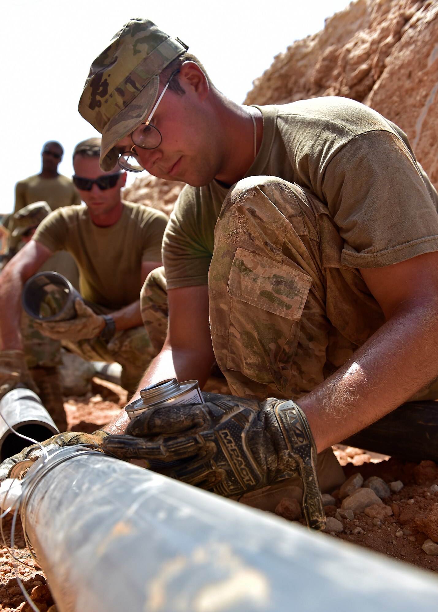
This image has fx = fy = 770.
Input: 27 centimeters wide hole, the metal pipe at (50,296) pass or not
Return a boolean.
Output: true
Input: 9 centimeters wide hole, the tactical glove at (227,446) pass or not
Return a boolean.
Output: false
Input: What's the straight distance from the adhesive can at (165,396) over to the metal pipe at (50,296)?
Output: 920 millimeters
